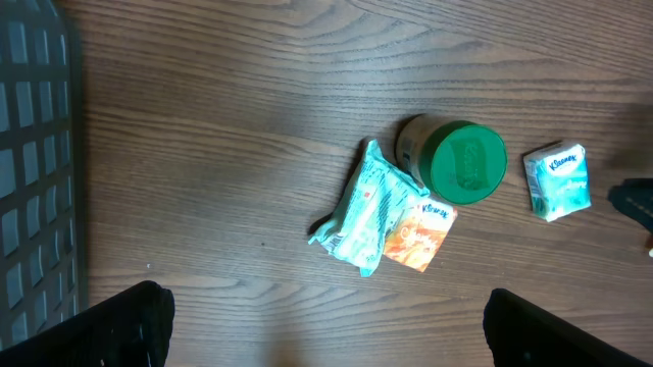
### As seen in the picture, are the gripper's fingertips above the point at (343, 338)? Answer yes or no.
Yes.

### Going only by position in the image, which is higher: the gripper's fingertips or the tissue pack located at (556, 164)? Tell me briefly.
In the image, the tissue pack located at (556, 164) appears higher than the gripper's fingertips.

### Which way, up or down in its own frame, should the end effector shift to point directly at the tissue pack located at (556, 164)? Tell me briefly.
Shift down.

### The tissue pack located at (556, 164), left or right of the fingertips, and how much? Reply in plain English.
For the tissue pack located at (556, 164): 23.1 cm to the right.

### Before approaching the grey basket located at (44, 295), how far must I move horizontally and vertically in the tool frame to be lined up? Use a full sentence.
The gripper should go 20.1 cm to the left and 10.2 cm down.

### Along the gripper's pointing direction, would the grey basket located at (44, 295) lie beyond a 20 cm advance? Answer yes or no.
No

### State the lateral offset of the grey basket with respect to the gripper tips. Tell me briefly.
20.1 cm to the left.

